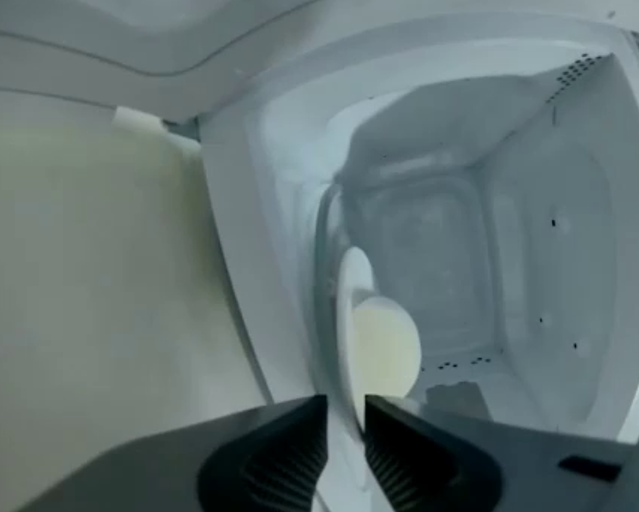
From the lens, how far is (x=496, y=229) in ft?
0.791

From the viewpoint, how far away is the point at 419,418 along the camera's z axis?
0.061 metres

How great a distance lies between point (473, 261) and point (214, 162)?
314mm

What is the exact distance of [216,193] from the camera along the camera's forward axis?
101 millimetres

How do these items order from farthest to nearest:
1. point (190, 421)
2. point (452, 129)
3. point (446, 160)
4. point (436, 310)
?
point (436, 310) → point (446, 160) → point (452, 129) → point (190, 421)

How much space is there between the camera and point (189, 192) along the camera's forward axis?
0.377ft

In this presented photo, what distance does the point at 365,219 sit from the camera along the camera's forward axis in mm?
299

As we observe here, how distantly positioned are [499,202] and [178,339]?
1.072ft

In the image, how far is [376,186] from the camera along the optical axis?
0.938ft

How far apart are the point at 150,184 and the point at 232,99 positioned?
53 millimetres

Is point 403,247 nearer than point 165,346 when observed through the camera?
No

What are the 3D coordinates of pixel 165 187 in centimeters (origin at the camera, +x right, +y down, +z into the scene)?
(-7.6, -3.5, 10.2)

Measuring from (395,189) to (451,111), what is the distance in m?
0.152

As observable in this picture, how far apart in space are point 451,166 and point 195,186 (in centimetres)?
27.7

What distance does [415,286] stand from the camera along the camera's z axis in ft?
0.953

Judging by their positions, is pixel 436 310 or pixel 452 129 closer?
pixel 452 129

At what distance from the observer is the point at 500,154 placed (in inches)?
7.43

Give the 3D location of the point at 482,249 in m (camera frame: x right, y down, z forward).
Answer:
(0.222, -0.014, 0.264)

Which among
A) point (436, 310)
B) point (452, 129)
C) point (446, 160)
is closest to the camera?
point (452, 129)

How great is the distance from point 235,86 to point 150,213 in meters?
0.066

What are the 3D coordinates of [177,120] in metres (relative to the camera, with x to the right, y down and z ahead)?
(-0.066, -0.063, 0.091)

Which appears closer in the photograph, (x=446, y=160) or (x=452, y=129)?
(x=452, y=129)

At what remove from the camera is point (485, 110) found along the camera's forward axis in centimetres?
12.6
